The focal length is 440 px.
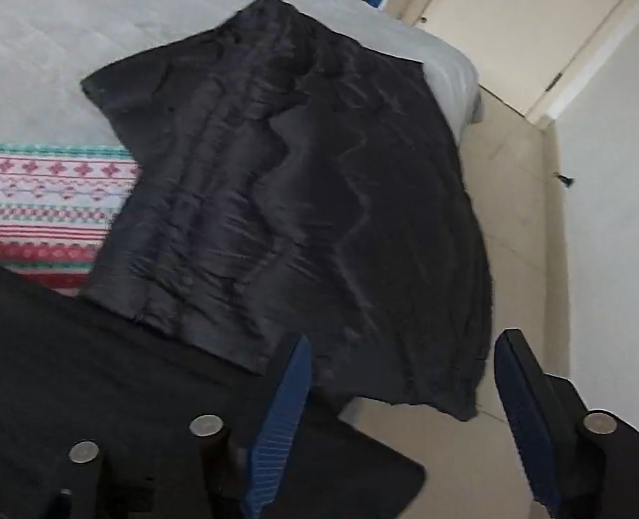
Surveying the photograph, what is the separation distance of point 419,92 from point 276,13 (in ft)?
0.783

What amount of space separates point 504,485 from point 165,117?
1.019 m

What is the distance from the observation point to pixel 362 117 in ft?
1.446

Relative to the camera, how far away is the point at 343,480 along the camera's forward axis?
28.8 centimetres

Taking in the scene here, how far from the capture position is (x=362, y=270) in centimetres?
32.6

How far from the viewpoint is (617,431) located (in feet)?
0.214

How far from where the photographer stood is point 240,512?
0.069m

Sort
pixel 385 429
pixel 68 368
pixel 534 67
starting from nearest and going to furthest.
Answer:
pixel 68 368 < pixel 385 429 < pixel 534 67

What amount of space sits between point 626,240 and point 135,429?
1.337 metres

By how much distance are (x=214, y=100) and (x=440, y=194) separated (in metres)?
0.240

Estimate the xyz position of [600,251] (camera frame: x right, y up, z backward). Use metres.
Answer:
(0.887, 0.013, -1.203)

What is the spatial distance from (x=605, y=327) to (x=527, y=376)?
1204 mm

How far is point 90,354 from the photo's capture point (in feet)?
0.817

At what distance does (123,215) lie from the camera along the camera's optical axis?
0.295 metres

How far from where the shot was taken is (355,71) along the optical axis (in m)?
0.507

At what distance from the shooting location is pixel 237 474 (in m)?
0.074

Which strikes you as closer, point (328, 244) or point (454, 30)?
point (328, 244)

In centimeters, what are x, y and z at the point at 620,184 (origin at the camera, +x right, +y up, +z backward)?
(101.9, 24.7, -124.0)

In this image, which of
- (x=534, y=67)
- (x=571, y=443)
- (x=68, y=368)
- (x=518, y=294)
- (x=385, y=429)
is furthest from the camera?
(x=534, y=67)

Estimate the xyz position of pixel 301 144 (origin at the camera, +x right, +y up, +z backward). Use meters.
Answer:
(-0.017, 0.097, -0.371)

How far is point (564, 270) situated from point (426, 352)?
4.181ft

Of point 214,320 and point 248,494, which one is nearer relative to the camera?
point 248,494

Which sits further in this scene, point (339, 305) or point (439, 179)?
point (439, 179)
